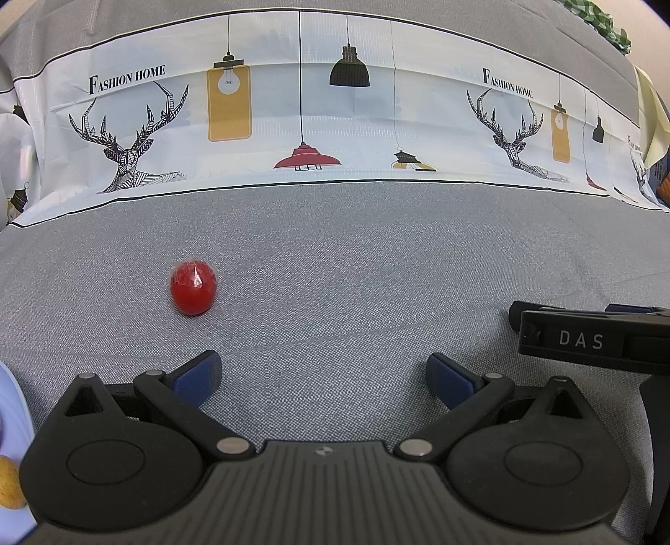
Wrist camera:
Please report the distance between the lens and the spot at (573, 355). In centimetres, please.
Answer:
Approximately 10.1 cm.
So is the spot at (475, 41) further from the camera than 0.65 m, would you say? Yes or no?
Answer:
No.
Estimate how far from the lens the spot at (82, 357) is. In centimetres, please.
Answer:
About 13.8 cm.
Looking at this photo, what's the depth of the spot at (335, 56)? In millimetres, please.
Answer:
Depth: 351 mm.
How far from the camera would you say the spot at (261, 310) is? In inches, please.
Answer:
It's 7.0 in away.
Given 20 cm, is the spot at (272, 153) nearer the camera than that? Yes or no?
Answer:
No.
